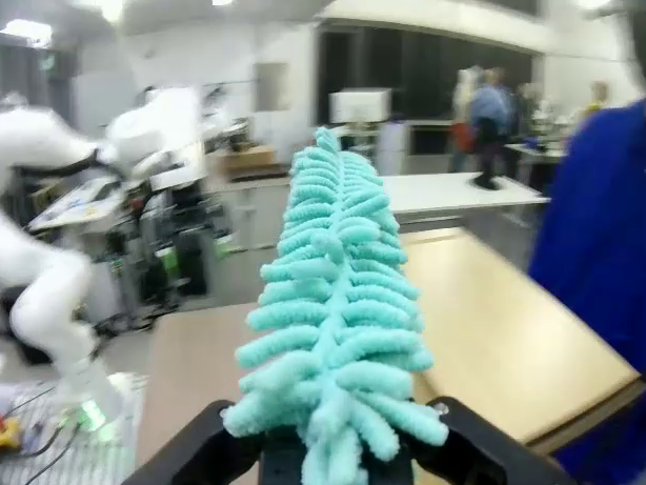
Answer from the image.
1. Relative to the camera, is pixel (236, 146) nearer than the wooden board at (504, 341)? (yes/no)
no
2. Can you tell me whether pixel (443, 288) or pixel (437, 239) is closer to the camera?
pixel (443, 288)
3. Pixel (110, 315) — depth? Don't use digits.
seven feet
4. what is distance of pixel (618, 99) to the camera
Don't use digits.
thirteen feet
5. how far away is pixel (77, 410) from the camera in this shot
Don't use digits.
two feet
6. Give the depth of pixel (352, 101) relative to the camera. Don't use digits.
sixteen feet
